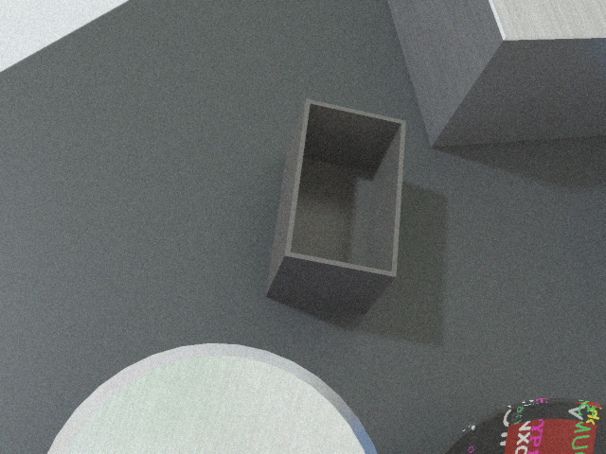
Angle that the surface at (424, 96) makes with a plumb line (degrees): 0
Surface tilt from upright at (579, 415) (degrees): 42
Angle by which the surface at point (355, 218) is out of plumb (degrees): 90
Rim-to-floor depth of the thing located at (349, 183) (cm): 3.8
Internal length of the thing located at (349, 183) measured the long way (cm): 6.2
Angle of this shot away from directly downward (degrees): 28
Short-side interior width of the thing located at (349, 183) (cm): 3.6
